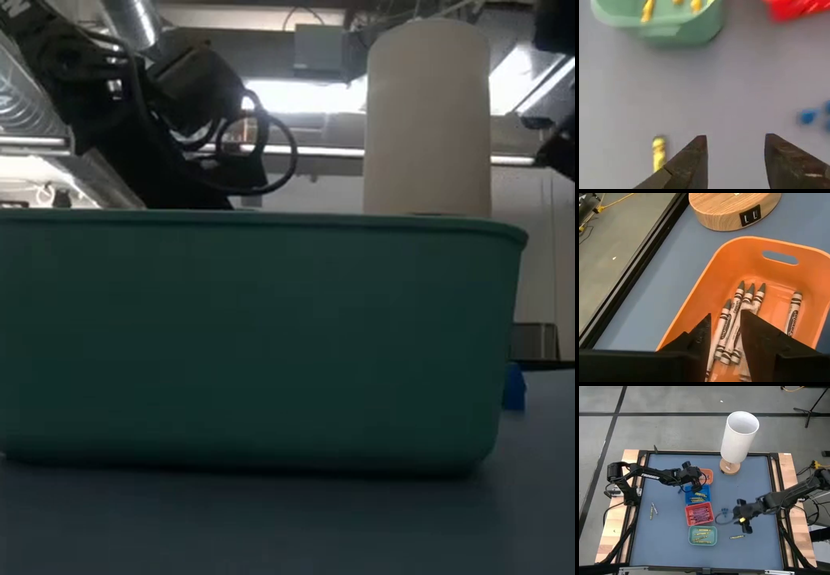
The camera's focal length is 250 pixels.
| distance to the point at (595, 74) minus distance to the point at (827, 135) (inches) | 3 |
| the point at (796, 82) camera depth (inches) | 8 |
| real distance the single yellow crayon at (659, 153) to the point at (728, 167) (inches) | 2 |
